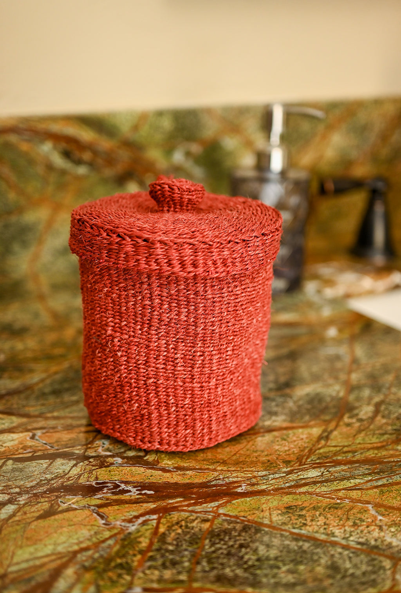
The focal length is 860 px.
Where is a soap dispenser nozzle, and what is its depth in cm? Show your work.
Pixel: (275, 131)
Edge pixels: (264, 170), (293, 105)
Span in the image = √((293 - 264)² + (170 - 105)²) = 71 px
Physical span ≈ 6.7 cm
Depth = focal length × physical span / span in the image = 860 × 6.7 / 71 = 81.2 cm
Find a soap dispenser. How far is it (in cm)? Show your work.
Pixel: (279, 194)
Edge pixels: (272, 105), (288, 290)
Span in the image = √((288 - 272)² + (290 - 105)²) = 186 px
Physical span ≈ 17.5 cm
Depth = focal length × physical span / span in the image = 860 × 17.5 / 186 = 80.9 cm
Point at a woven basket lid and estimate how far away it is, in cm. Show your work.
Pixel: (177, 231)
Edge pixels: (71, 227), (280, 233)
Span in the image = √((280 - 71)² + (233 - 227)²) = 209 px
Physical span ≈ 14.1 cm
Depth = focal length × physical span / span in the image = 860 × 14.1 / 209 = 58.0 cm
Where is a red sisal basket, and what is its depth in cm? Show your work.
Pixel: (174, 312)
Edge pixels: (172, 450), (179, 180)
Span in the image = √((179 - 172)² + (450 - 180)²) = 270 px
Physical span ≈ 18.5 cm
Depth = focal length × physical span / span in the image = 860 × 18.5 / 270 = 58.9 cm
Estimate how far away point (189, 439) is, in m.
0.601
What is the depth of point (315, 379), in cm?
69.2
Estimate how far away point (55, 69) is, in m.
0.787
